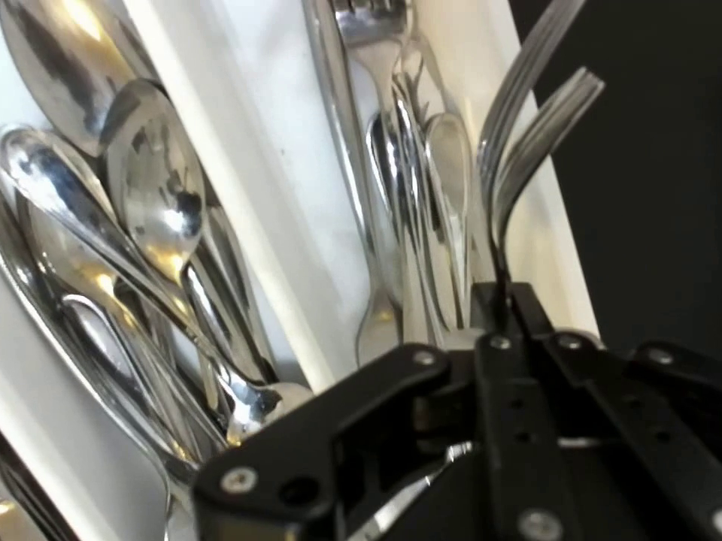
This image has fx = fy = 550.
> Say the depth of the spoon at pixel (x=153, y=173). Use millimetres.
approximately 203 mm
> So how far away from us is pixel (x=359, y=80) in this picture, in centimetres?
approximately 20.6 cm
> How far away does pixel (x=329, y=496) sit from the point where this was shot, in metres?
approximately 0.087 m
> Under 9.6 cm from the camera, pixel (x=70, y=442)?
no
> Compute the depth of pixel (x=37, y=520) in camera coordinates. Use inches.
approximately 9.0 in
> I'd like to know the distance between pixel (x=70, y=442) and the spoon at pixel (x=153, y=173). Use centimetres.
approximately 10.0 cm
